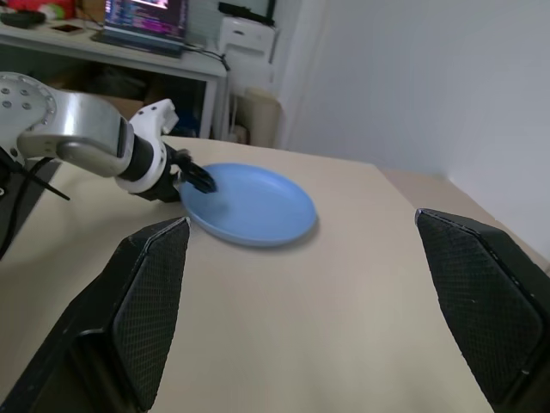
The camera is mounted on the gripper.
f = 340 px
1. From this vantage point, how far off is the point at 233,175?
565 millimetres
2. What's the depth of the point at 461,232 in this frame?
79 millimetres
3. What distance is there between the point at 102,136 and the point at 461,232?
307 millimetres
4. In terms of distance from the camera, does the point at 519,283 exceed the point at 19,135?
Nope
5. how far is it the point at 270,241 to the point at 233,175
176 millimetres
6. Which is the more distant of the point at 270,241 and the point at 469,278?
The point at 270,241
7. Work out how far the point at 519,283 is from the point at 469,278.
14 millimetres
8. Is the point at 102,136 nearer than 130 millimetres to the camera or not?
Nope
